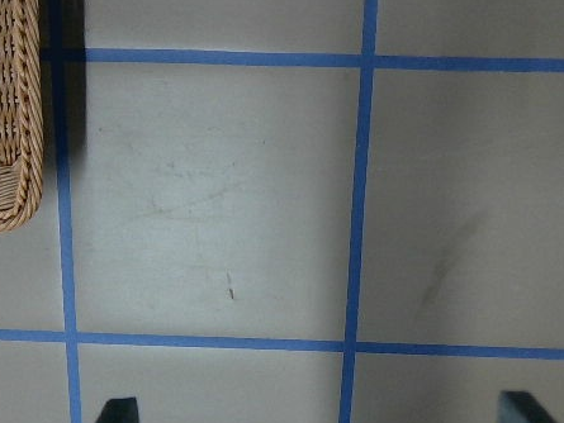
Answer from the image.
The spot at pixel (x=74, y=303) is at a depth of 50 centimetres.
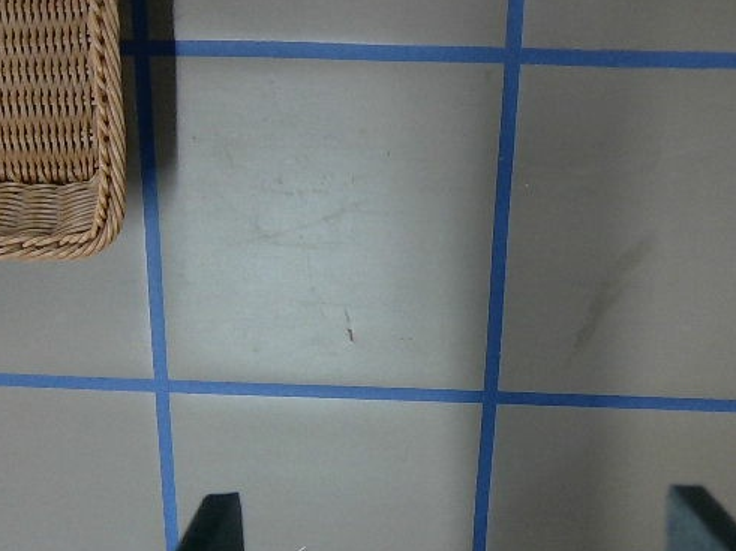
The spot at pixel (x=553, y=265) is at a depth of 47 centimetres.
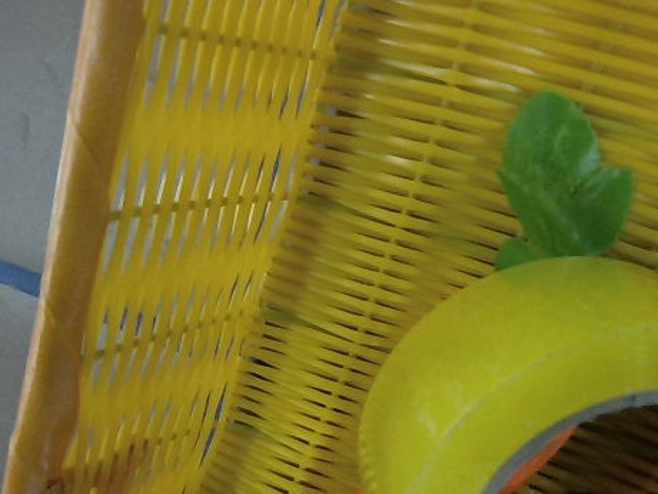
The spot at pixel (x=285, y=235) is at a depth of 21 centimetres.
